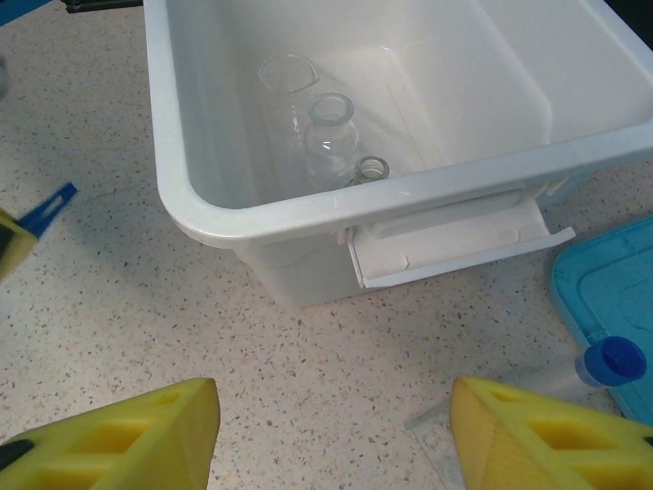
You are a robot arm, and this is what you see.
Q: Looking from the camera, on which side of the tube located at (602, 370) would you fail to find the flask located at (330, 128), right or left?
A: Right.
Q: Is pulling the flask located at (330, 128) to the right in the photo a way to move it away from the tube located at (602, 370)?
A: No.
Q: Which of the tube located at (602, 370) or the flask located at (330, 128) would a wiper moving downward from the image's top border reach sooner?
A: The flask.
